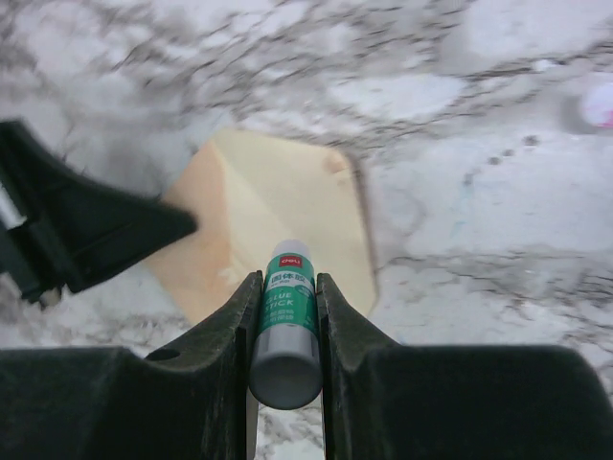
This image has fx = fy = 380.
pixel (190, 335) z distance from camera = 8.7cm
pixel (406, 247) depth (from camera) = 22.4cm
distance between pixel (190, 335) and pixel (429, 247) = 16.5cm
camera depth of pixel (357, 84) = 22.0cm
